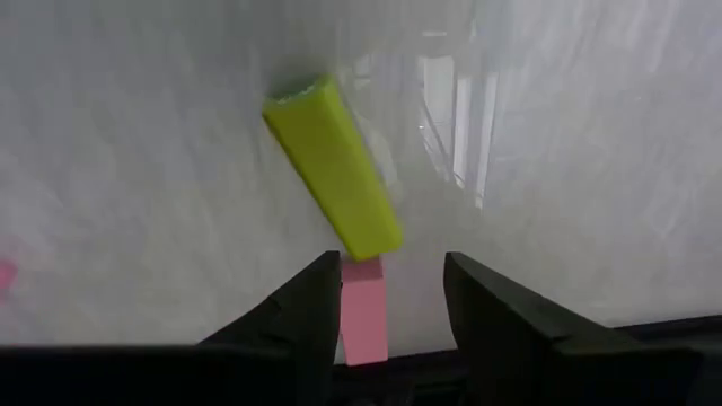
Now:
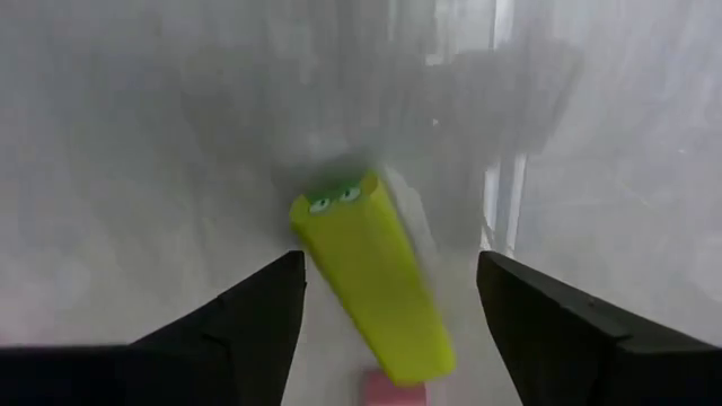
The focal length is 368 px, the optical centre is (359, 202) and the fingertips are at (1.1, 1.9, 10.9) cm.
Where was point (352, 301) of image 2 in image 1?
[314, 180]
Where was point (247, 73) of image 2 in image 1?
out of view
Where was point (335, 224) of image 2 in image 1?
[295, 117]
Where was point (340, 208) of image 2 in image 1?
[297, 100]
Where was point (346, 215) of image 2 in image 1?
[303, 108]
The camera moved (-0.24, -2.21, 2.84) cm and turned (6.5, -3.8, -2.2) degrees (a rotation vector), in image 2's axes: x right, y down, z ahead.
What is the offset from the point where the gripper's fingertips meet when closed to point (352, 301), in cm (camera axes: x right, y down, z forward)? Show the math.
Match in image 1: (314, 180)
Lens distortion: small
Without the rotation = (314, 180) rotated by (-6.5, 3.8, 2.2) degrees = (339, 221)
Shift in y = 221 - 301 = -80 px
Pixels from centre = 221 - 202 = 19 px
Depth = (focal length * move down - pixels from centre * move ahead) / shift = (368 * (-2.21) - 19 * 2.84) / (-80) = (-813.28 - 53.96) / (-80) = -867.24 / (-80) = 10.8 cm
Right of the camera = (x - centre x) * depth / focal length = (352 - 359) * 10.8 / 368 = -0.2 cm
Down from the camera = (y - centre y) * depth / focal length = (301 - 202) * 10.8 / 368 = 2.9 cm
Offset = (right, down, depth) - fingertips = (-0.2, 2.9, 10.8) - (1.1, 1.9, 10.9) = (-1.3, 1.0, -0.1) cm
If I closed now, would that point be between the fingertips? yes
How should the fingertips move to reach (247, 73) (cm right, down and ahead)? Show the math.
Match in image 1: out of view, so can't triangulate
Estimated depth ~ 9.1 cm
Right of the camera = (x - centre x) * depth / focal length = (247 - 359) * 9.1 / 368 = -2.8 cm
Down from the camera = (y - centre y) * depth / focal length = (73 - 202) * 9.1 / 368 = -3.2 cm
Offset = (right, down, depth) - fingertips = (-2.8, -3.2, 9.1) - (1.1, 1.9, 10.9) = (-3.9, -5.1, -1.8) cm
If I closed now, would that point be between the fingertips? no
